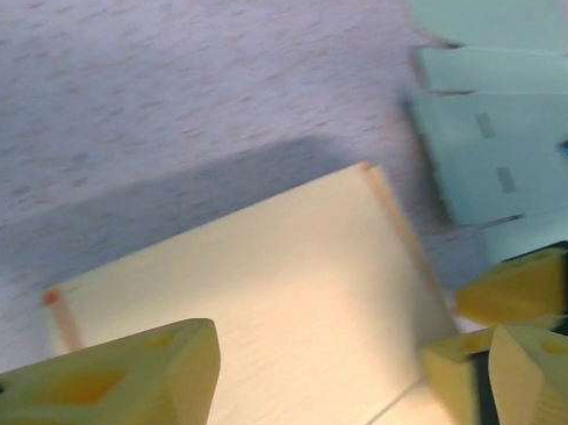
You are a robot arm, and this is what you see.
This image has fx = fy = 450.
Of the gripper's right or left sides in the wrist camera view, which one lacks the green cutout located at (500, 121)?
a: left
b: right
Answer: a
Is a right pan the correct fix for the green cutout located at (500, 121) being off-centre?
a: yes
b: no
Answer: a
